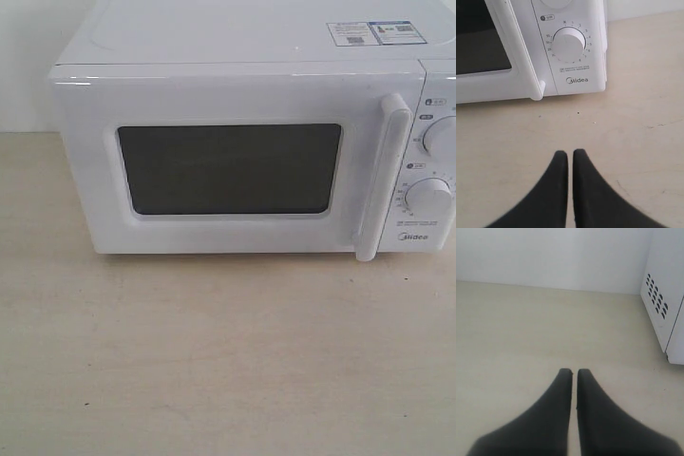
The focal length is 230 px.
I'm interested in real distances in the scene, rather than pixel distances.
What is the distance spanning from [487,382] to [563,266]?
382mm

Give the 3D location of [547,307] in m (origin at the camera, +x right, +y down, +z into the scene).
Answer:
(-0.057, -0.087, 0.586)

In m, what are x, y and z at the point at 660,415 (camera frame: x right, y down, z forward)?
(0.128, 0.105, 0.335)

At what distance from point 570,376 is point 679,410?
11.77 inches

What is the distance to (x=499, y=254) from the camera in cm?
62.4

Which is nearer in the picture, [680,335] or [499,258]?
[680,335]

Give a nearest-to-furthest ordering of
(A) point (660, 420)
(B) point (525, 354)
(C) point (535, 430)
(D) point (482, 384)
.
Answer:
(C) point (535, 430), (A) point (660, 420), (D) point (482, 384), (B) point (525, 354)

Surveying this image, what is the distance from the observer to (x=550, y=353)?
44.1 centimetres

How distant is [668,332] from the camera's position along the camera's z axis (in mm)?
404

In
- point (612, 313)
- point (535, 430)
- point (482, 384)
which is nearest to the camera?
point (535, 430)

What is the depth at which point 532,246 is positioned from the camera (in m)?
0.601

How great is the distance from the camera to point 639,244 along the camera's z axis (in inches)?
22.50

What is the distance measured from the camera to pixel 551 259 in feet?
2.030

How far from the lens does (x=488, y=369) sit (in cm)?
40.1

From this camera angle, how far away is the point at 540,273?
64.5cm

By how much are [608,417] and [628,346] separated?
0.409 meters

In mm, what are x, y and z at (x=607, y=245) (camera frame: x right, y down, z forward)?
(95, -244, 580)

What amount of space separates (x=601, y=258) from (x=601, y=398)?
575mm

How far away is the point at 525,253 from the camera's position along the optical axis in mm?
614

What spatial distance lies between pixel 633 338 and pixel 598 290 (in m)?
0.228

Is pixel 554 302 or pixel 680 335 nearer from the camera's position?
pixel 680 335
